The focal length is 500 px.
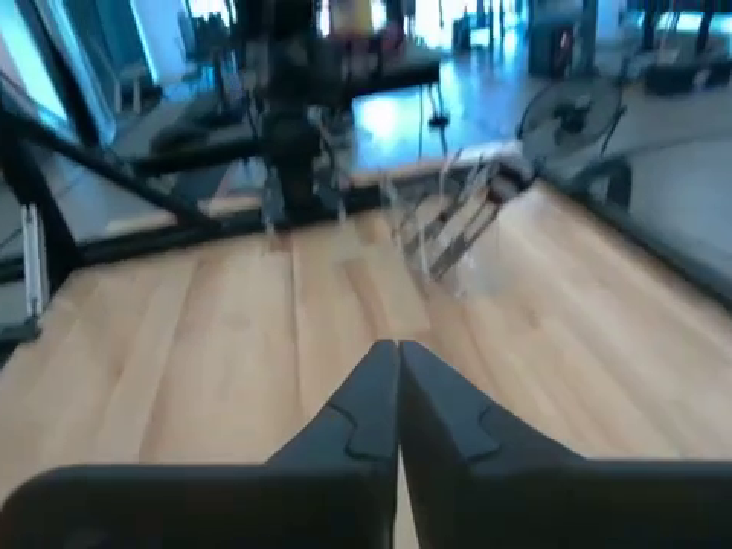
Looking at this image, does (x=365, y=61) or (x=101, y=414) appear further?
(x=365, y=61)

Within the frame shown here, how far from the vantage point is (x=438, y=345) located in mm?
471

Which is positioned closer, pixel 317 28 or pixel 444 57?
pixel 317 28

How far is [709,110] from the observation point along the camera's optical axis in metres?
3.358

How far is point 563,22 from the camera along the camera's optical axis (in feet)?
13.707

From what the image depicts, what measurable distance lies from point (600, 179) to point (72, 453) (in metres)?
0.692

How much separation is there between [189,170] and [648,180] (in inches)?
96.61

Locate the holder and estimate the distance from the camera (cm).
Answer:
(455, 229), 53.6 cm

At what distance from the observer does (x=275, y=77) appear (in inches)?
19.73

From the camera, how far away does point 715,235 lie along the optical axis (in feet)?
6.800

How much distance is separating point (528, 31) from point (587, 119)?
2123 millimetres

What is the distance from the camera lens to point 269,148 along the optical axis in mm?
679

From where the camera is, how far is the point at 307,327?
1.715 feet

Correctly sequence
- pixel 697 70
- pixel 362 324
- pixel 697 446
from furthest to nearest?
pixel 697 70, pixel 362 324, pixel 697 446

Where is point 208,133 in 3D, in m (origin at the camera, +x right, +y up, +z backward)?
(-0.334, 0.298, -1.036)

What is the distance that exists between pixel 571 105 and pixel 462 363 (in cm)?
263.7

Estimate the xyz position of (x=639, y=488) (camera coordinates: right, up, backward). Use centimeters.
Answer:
(2.0, -1.5, -3.6)

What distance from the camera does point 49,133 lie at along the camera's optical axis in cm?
63.2
